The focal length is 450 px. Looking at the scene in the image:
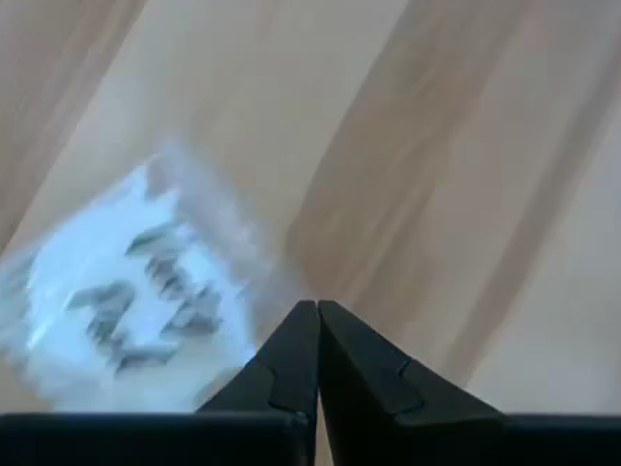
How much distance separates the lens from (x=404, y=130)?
0.637 ft

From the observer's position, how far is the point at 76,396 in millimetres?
166

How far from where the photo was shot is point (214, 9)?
175 mm

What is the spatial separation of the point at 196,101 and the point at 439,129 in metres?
0.102

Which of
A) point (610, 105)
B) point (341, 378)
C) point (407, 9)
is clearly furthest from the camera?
point (610, 105)

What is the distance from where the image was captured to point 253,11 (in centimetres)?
17.9

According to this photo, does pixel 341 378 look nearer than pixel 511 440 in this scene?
No

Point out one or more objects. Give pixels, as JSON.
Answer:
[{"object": "blurred clear packet", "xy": [119, 298]}]

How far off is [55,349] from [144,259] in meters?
0.047

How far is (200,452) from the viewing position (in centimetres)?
3.4

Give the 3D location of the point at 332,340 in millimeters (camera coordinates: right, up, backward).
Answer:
(4, -20, -84)

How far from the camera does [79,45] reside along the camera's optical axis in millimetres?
164

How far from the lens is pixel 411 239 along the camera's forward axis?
196 millimetres

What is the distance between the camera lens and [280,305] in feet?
0.603

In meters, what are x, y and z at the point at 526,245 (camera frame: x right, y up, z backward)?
(0.096, -0.006, -0.208)

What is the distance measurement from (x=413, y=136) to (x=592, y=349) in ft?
0.431

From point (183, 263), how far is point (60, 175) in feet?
0.184
